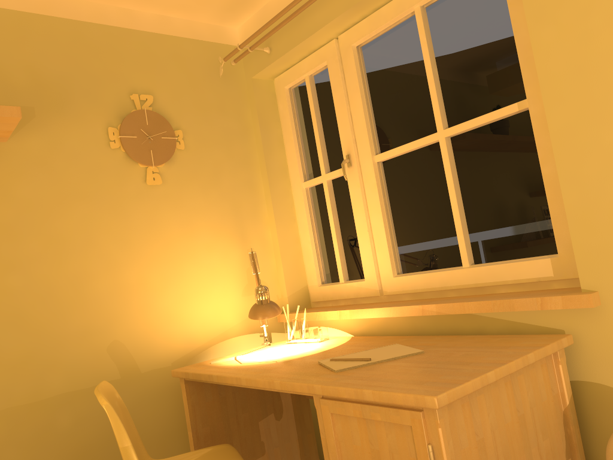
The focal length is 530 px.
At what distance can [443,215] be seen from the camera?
215 centimetres

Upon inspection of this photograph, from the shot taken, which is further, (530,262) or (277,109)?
(277,109)

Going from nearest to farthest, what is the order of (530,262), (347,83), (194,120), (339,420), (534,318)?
(339,420)
(534,318)
(530,262)
(347,83)
(194,120)

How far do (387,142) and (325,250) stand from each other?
670 millimetres

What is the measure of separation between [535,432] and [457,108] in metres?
1.19

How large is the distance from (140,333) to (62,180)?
726mm

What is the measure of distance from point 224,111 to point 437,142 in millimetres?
1169

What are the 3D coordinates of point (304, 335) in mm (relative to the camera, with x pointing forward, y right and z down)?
(2424, -10, 480)

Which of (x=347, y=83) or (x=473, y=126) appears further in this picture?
(x=347, y=83)

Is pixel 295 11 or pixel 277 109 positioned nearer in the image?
pixel 295 11

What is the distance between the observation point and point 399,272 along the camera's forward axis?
2.36 m

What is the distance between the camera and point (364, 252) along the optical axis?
2.48 m

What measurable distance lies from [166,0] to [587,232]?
2066mm

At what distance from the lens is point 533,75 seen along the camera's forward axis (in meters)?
1.79

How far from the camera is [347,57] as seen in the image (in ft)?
8.05

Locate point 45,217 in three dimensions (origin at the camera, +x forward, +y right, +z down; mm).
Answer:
(2142, -1052, -50)

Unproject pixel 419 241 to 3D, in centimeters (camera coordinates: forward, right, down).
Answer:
(226, 48, 5)

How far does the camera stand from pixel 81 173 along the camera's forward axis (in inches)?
88.9

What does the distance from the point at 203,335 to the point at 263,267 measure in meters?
0.48

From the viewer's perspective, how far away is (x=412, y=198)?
227 centimetres

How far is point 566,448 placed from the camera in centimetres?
156

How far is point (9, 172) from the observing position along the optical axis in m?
2.08

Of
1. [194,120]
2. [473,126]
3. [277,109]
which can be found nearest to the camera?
[473,126]
